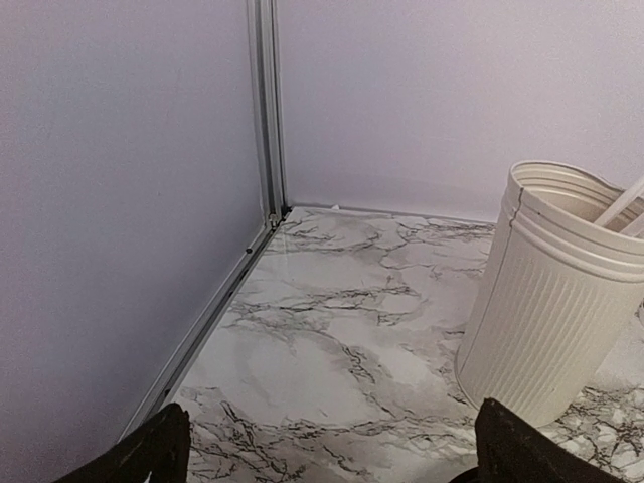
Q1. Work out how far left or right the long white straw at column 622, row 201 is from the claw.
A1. Right: 7.2 in

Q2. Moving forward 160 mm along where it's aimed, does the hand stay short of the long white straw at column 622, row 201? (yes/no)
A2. No

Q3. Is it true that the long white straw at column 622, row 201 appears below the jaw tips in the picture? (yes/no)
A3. No

